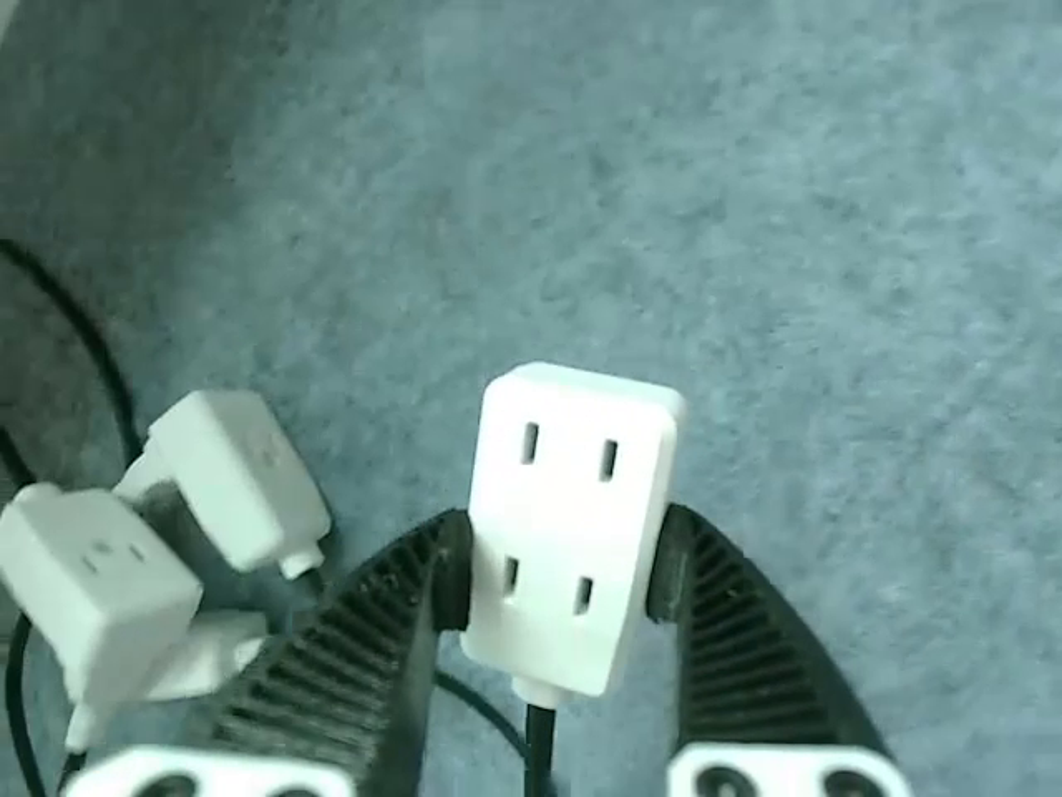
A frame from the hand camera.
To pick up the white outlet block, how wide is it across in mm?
30
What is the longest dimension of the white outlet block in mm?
50
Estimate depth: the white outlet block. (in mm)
118
